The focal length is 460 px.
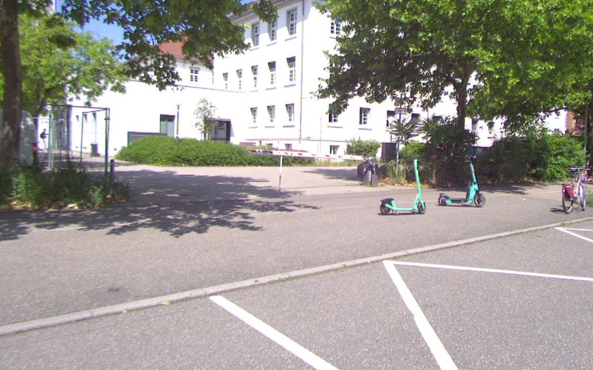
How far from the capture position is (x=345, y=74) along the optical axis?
61.0ft

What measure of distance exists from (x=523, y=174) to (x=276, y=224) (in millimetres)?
15539

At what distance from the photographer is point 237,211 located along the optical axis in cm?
900

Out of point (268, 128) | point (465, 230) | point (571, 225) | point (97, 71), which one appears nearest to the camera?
point (465, 230)

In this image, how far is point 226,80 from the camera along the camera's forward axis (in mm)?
40586

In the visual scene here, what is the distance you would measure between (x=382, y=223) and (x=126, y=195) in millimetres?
5736

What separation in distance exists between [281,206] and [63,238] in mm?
4442

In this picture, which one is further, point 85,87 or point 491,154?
point 85,87

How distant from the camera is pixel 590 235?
8036mm

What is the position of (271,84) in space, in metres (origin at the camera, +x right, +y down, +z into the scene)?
(-1.81, -7.25, 34.34)

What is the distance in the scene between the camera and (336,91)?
19.5m

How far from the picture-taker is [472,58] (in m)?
15.3

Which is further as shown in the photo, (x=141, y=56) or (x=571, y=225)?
(x=141, y=56)

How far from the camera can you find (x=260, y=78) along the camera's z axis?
3562 centimetres

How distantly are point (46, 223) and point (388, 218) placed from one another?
5.69 meters

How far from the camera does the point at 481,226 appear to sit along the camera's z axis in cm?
829

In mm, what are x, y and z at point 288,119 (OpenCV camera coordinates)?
(-512, -4551, 33207)

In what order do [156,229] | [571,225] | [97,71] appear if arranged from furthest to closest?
[97,71] → [571,225] → [156,229]

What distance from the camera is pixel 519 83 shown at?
43.4 ft

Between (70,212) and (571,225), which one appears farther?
(571,225)

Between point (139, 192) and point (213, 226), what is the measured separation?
178 inches

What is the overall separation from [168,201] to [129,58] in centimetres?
468

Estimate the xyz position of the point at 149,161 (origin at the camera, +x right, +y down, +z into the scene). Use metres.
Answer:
(-7.46, -1.16, 24.18)
